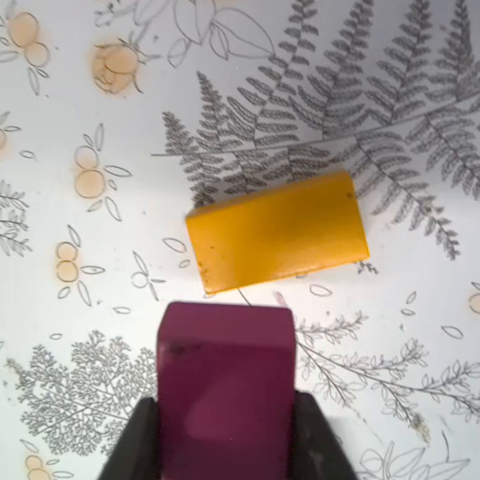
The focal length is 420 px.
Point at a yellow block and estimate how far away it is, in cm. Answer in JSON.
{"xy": [284, 231], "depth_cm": 15.0}
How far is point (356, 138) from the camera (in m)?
0.157
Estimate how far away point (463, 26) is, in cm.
14.7
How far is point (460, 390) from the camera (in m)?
0.165
